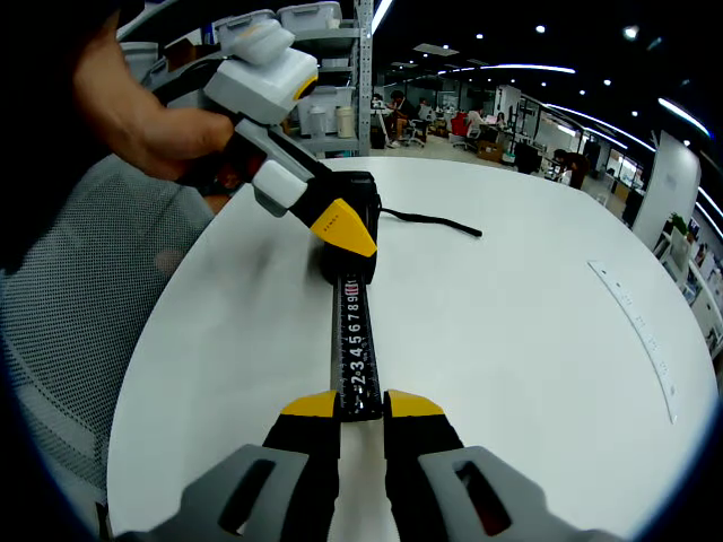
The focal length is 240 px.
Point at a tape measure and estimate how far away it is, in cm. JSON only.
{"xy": [355, 378], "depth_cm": 12.2}
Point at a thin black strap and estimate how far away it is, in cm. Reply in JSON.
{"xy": [410, 217], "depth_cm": 29.2}
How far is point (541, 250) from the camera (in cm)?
26.1
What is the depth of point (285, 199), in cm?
14.6
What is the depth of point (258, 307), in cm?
18.5
